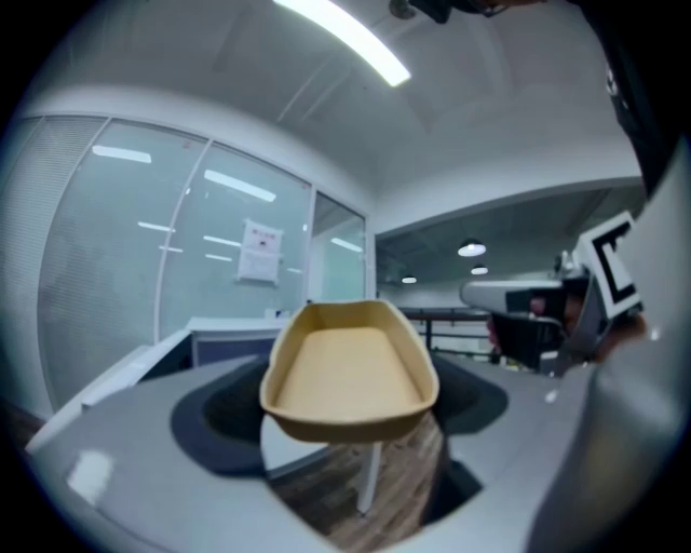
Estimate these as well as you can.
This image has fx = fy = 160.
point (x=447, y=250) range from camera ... 5.7 m
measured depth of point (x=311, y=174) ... 1.6 m
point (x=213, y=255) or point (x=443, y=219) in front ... Point (x=213, y=255)
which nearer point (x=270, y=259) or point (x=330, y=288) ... Point (x=270, y=259)
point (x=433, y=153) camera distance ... 1.7 m
